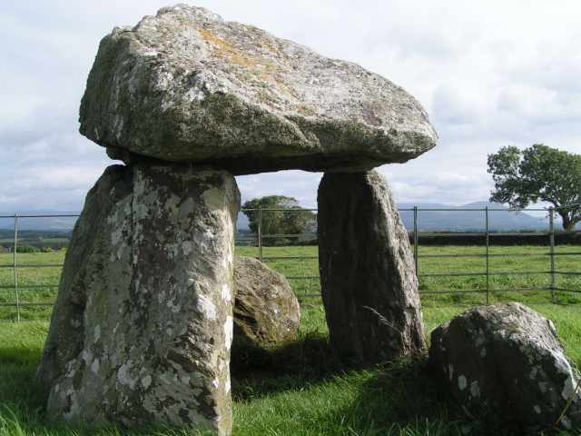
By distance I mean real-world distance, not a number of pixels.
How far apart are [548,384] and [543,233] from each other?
302 inches

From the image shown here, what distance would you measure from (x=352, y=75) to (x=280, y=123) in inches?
51.9

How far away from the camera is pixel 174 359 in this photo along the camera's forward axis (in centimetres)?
326

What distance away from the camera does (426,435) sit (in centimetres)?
326

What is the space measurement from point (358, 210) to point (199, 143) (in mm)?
2197

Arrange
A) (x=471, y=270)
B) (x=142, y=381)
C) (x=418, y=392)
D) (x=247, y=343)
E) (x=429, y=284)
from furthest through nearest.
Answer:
(x=471, y=270) > (x=429, y=284) > (x=247, y=343) > (x=418, y=392) > (x=142, y=381)

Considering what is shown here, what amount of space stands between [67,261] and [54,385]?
1.16 m

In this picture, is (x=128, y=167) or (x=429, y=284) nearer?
(x=128, y=167)

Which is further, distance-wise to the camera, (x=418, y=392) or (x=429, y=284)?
(x=429, y=284)

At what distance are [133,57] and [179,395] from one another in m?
2.33

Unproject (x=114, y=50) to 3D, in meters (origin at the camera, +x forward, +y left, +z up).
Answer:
(4.05, 1.38, 1.32)

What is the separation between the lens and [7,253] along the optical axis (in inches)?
837

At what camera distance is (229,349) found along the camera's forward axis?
352cm

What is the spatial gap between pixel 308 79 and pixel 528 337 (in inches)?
101

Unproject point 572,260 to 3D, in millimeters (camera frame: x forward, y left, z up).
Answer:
(18453, -10103, -1513)

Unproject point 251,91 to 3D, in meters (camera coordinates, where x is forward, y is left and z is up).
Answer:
(3.62, 0.28, 0.89)

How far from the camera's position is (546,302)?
32.1 ft

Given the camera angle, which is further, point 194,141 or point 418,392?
point 418,392

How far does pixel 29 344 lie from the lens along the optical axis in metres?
5.83

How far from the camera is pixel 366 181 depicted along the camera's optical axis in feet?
16.5

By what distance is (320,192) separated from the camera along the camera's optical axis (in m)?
5.67

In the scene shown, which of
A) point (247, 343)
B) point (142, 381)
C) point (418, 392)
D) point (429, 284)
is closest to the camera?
point (142, 381)

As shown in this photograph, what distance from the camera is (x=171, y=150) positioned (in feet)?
11.3
